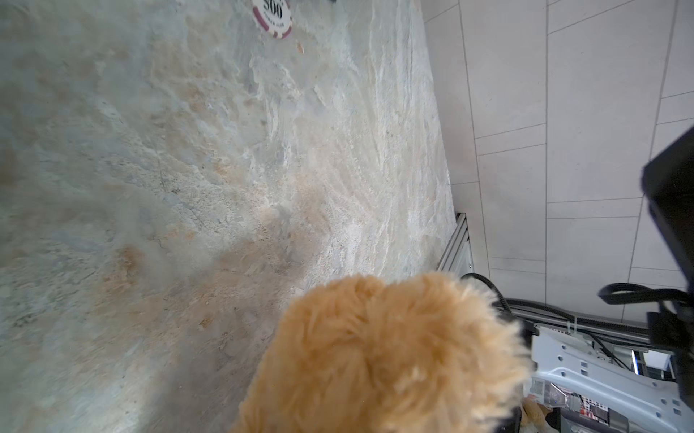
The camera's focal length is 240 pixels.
The spot at pixel column 414, row 52 appears at a camera distance of 41.7 centimetres.
From the viewpoint of this photo, the poker chip at column 273, row 17 is 20.9 centimetres away.
From the look of it, the spot at pixel column 243, row 260 is 19.7 centimetres from the camera.
Measured point to point, the spot at pixel column 414, row 52 and the poker chip at column 273, row 17 are 30.5 centimetres apart.
